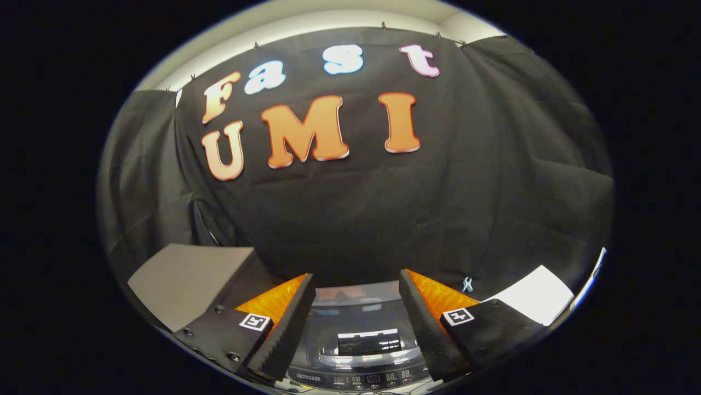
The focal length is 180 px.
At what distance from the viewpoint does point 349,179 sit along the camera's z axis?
2.544 feet

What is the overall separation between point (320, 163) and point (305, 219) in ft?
1.06

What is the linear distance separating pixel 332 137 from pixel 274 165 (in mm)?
309

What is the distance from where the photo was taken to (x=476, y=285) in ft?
3.16

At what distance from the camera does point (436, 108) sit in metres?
0.65

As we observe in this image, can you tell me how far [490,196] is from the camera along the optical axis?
2.577ft

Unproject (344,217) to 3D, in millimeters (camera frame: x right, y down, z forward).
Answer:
(-54, 92, 841)

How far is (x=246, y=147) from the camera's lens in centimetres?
70.7

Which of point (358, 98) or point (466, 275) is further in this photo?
point (466, 275)

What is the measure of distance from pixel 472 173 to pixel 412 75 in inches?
25.20

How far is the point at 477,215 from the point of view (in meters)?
0.82

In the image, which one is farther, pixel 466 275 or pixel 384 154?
pixel 466 275

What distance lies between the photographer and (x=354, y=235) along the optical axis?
34.48 inches

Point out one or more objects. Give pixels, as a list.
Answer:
- washing machine (358, 339)
- control panel (361, 379)
- white sheet (539, 293)
- grey box (189, 282)

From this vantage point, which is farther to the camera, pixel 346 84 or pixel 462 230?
pixel 462 230

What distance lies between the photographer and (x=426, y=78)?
1.947 feet

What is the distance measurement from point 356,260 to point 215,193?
0.96 meters

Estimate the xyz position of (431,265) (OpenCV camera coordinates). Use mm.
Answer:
(475, 460, 958)
